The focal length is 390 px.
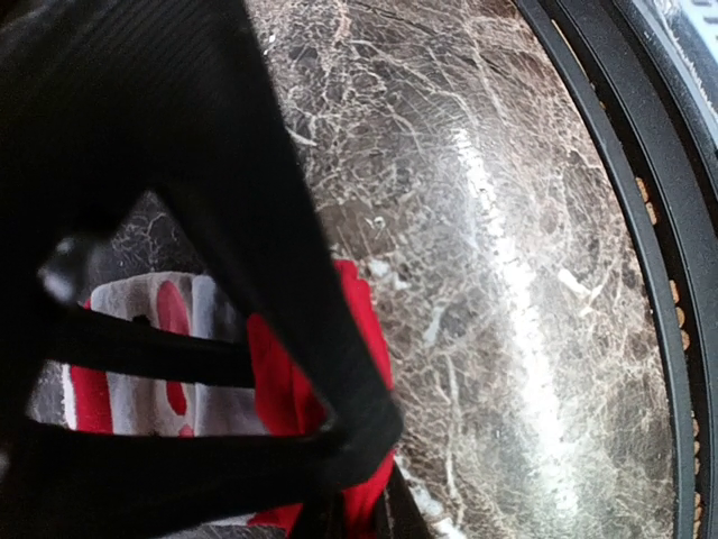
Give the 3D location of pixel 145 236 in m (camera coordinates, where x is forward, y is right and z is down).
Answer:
(0.117, -0.069, -0.012)

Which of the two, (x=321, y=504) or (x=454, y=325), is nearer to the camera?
(x=321, y=504)

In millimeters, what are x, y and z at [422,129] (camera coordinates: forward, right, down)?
(109, 22, -42)

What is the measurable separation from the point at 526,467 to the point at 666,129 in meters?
0.124

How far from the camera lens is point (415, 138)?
0.109 metres

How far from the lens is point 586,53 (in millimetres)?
106

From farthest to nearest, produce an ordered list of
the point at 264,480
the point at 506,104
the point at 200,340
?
the point at 506,104 > the point at 200,340 > the point at 264,480

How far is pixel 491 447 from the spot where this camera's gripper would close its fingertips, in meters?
0.039

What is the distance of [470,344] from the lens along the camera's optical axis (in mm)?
102

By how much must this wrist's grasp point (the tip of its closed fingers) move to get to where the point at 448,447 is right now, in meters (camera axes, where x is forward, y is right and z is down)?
(0.007, 0.026, -0.004)

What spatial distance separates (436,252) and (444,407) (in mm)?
43

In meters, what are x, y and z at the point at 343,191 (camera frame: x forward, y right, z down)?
(0.110, -0.002, -0.023)

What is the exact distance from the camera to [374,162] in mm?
110

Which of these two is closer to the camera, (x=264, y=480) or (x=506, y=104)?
(x=264, y=480)

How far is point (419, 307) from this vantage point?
104 mm

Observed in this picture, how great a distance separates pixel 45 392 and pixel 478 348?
0.163 metres

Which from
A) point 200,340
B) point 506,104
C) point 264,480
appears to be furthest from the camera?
point 506,104

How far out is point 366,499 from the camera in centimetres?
7.2

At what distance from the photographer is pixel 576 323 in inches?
3.86

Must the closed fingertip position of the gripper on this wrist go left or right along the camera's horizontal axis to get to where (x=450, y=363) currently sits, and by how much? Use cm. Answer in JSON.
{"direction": "right", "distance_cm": 2.5}

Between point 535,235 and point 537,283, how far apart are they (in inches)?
0.55

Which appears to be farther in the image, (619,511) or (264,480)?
(619,511)

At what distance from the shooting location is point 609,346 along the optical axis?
0.096 m

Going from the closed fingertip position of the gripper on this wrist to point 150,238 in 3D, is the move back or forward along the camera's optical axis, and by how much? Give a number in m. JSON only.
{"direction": "forward", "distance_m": 0.025}

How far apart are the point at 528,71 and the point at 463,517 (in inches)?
5.62

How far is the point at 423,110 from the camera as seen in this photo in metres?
0.110

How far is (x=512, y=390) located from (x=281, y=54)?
131 mm
